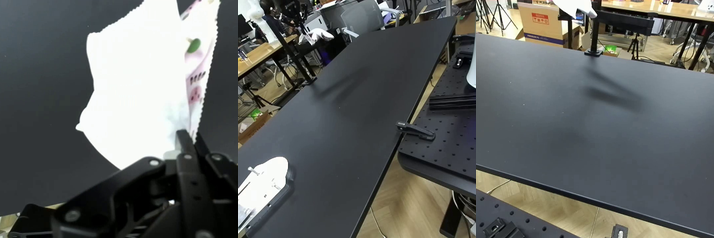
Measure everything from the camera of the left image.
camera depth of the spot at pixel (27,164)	22 inches
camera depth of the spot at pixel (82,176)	22 inches
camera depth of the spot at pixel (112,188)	4 inches
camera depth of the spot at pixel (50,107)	19 inches
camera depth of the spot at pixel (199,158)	5 inches
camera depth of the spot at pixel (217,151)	19 inches
